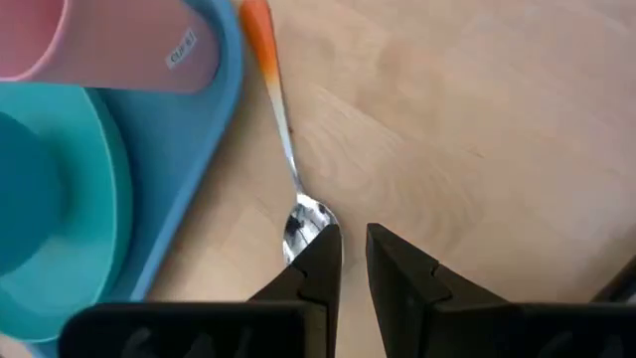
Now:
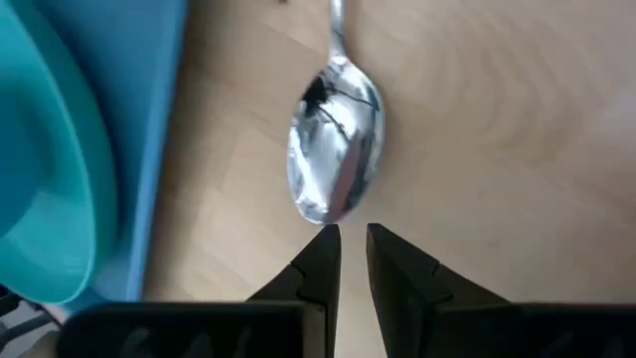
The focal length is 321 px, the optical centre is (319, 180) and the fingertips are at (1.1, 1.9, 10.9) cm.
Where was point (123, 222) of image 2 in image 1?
[124, 272]
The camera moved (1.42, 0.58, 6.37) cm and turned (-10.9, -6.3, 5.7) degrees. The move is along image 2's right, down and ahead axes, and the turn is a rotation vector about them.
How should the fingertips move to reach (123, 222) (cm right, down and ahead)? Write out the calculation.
In image 1: (124, 272)
Lens distortion: small
Corrected for the turn = (124, 272) rotated by (10.9, 6.3, -5.7) degrees = (182, 221)
Parallax in x = 182 - 123 = 59 px
Pixels from centre = 182 - 319 = -137 px
Depth = (focal length * move right - pixels from centre * move ahead) / parallax = (321 * 1.42 - (-137) * 6.37) / 59 = (455.82 - (-872.69)) / 59 = 1328.51 / 59 = 22.5 cm
Right of the camera: about -13.9 cm
Down from the camera: about 3.0 cm
From the fingertips = (right, down, depth) - fingertips = (-13.9, 3.0, 22.5) - (1.1, 1.9, 10.9) = (-15.0, 1.1, 11.6) cm
Between the fingers? no
